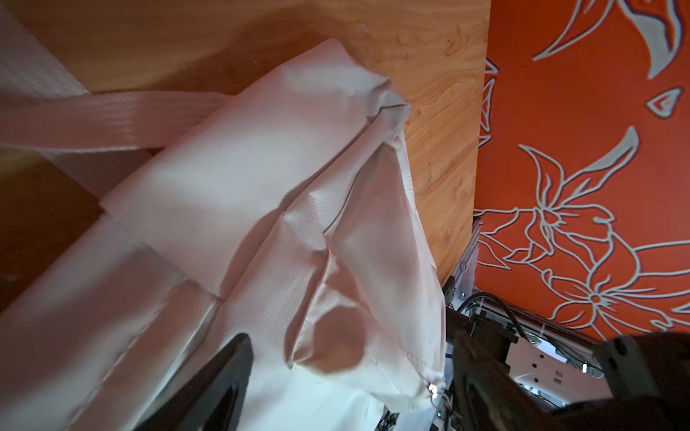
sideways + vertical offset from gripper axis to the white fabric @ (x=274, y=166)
Left: 4.4 centimetres, then up: 4.4 centimetres.
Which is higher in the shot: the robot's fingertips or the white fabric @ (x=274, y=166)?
The white fabric @ (x=274, y=166).
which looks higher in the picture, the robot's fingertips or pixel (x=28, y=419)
The robot's fingertips.
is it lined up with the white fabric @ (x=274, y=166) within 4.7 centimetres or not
No.
